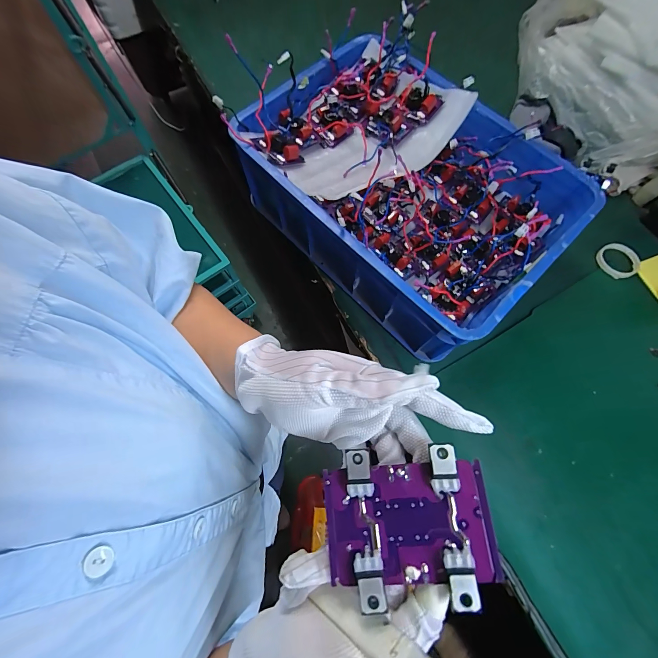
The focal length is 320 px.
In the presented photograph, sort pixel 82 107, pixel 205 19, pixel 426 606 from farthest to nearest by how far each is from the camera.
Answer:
pixel 205 19, pixel 82 107, pixel 426 606

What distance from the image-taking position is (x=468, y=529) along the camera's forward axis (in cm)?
19.1

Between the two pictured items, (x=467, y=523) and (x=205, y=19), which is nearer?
(x=467, y=523)

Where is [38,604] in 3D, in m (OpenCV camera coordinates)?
(-0.125, 0.119, 0.138)

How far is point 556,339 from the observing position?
27.69 inches

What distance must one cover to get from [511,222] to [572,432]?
43.8cm

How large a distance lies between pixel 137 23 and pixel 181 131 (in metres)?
0.42

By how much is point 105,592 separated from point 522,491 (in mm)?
686

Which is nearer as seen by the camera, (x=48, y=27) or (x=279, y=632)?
(x=279, y=632)

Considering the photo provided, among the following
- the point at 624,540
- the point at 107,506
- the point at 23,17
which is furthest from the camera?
the point at 23,17

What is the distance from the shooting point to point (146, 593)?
0.17 m

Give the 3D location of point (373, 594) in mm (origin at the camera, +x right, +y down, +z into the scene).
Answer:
(25, 150, 182)

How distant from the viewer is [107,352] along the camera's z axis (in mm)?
190

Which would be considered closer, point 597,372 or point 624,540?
point 624,540

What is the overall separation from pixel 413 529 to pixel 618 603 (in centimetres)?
66.8

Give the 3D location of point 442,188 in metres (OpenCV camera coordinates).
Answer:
(0.234, -0.289, 0.661)

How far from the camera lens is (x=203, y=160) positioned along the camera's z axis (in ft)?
5.18

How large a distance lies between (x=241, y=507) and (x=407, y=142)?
2.301 ft

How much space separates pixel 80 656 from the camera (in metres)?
0.14

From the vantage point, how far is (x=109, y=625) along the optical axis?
15.3 centimetres

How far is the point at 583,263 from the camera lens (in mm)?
749

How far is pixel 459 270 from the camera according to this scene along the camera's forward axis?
2.055 ft

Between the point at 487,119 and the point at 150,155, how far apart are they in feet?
3.57
